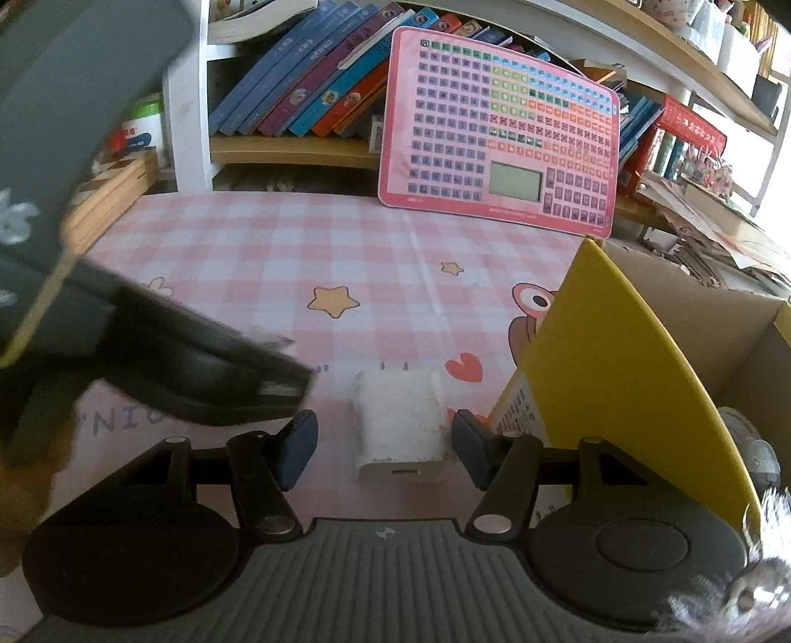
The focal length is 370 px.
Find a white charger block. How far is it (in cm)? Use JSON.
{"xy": [402, 440], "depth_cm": 15.2}
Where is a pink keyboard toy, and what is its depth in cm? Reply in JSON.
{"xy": [493, 132], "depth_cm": 35.4}
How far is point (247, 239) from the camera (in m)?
0.298
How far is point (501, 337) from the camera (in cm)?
24.8
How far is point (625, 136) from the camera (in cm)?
42.0
